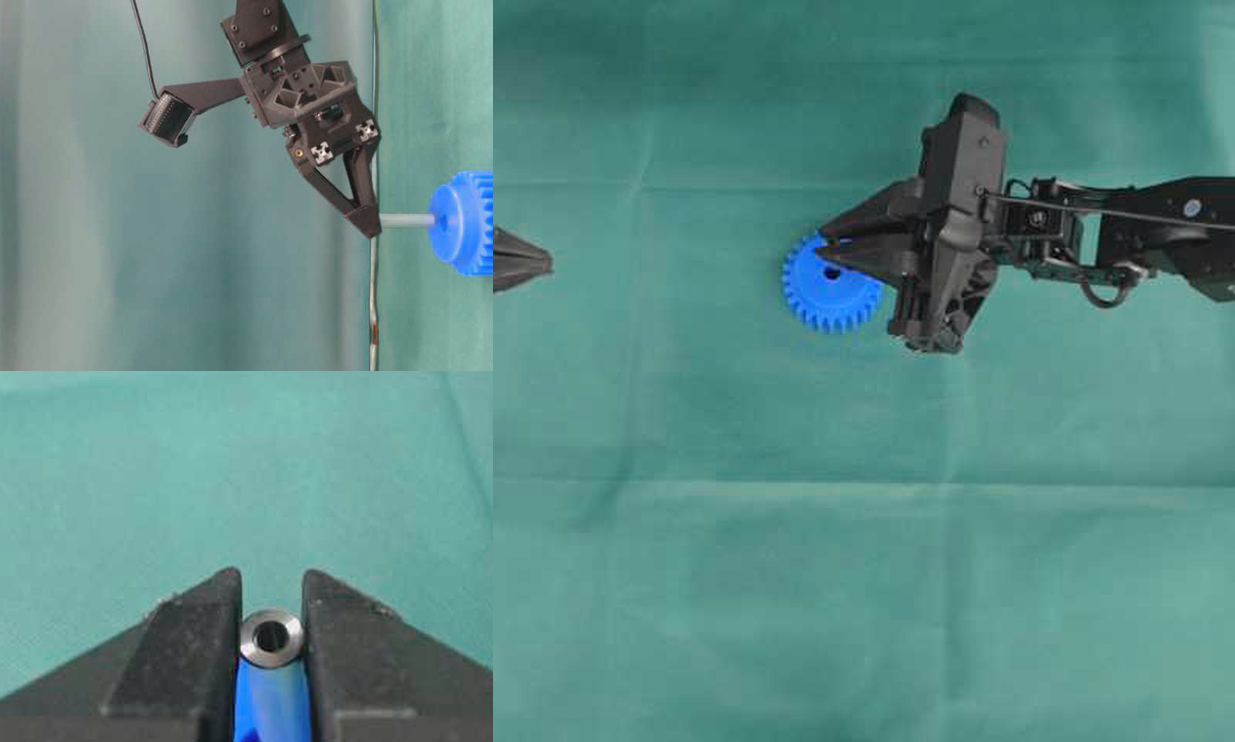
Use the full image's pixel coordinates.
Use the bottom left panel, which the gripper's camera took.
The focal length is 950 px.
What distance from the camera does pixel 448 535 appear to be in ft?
0.943

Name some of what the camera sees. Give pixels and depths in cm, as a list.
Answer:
- shaft (273, 691): 15.4 cm

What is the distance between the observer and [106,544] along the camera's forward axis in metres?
0.294

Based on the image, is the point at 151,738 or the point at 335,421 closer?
the point at 151,738

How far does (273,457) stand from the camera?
12.10 inches

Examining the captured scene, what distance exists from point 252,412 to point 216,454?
21 millimetres

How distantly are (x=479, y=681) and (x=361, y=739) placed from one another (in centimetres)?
1.8

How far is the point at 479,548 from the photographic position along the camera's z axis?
0.932 feet

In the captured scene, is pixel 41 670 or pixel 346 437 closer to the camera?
pixel 41 670

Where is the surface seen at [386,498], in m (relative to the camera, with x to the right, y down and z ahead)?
(0.044, -0.018, 0.296)

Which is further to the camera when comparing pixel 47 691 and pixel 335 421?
pixel 335 421

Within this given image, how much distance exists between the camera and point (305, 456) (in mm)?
307

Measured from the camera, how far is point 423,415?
313 mm

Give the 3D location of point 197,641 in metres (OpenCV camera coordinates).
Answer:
(-0.006, 0.011, 0.117)

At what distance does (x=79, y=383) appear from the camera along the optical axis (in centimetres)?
33.0

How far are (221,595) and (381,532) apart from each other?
6.33 inches

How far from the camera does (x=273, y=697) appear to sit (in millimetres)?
156

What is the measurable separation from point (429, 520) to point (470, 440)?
0.035 metres
